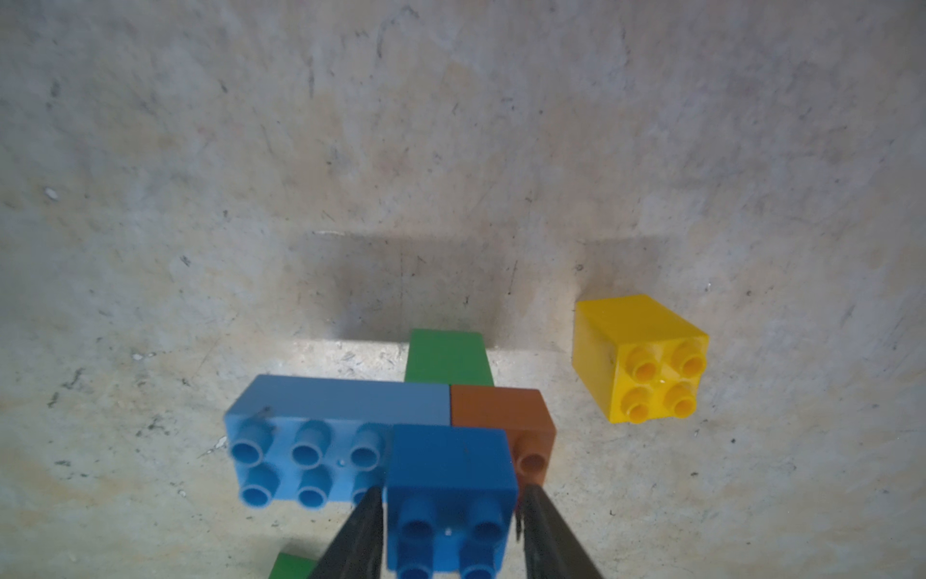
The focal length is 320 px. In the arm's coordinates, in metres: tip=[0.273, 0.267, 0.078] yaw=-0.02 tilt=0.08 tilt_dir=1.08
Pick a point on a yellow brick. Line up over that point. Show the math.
Yellow brick: pixel (638, 348)
Going straight down, the gripper lands at: (459, 493)
Offset right in the picture ≈ 0.063 m
Offset up in the picture ≈ 0.028 m
Picture right, in the arm's axes = (cos(yaw), sin(yaw)) = (cos(-0.02), sin(-0.02)) = (1.000, -0.020)
Picture up, in the arm's axes = (-sin(yaw), cos(yaw)) = (0.020, 1.000)
Move = offset right * picture right + offset up * picture up = 0.063 * (1.000, -0.020) + 0.028 * (0.020, 1.000) = (0.064, 0.027) m
Goal = tip + move = (0.273, 0.267) + (0.064, 0.027) = (0.337, 0.294) m
Length of the move = sqrt(0.064^2 + 0.027^2) = 0.069 m
Lined up already (within 0.02 m)? 0.069 >= 0.02, so no
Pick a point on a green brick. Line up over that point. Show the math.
Green brick: pixel (448, 358)
Going straight down, the gripper lands at: (459, 493)
Offset right in the picture ≈ -0.002 m
Offset up in the picture ≈ 0.017 m
Picture right, in the arm's axes = (cos(yaw), sin(yaw)) = (cos(-0.02), sin(-0.02)) = (1.000, -0.020)
Picture up, in the arm's axes = (-sin(yaw), cos(yaw)) = (0.020, 1.000)
Move = offset right * picture right + offset up * picture up = -0.002 * (1.000, -0.020) + 0.017 * (0.020, 1.000) = (-0.002, 0.017) m
Goal = tip + move = (0.273, 0.267) + (-0.002, 0.017) = (0.271, 0.284) m
Length of the move = sqrt((-0.002)^2 + 0.017^2) = 0.017 m
Lined up already (within 0.02 m)? 0.017 < 0.02, so yes
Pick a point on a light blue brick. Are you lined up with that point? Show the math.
Light blue brick: pixel (310, 429)
Going straight down, the gripper lands at: (459, 493)
Offset right in the picture ≈ -0.042 m
Offset up in the picture ≈ 0.017 m
Picture right, in the arm's axes = (cos(yaw), sin(yaw)) = (cos(-0.02), sin(-0.02)) = (1.000, -0.020)
Picture up, in the arm's axes = (-sin(yaw), cos(yaw)) = (0.020, 1.000)
Move = offset right * picture right + offset up * picture up = -0.042 * (1.000, -0.020) + 0.017 * (0.020, 1.000) = (-0.042, 0.018) m
Goal = tip + move = (0.273, 0.267) + (-0.042, 0.018) = (0.231, 0.285) m
Length of the move = sqrt((-0.042)^2 + 0.018^2) = 0.046 m
Lined up (within 0.02 m)? 0.046 >= 0.02, so no
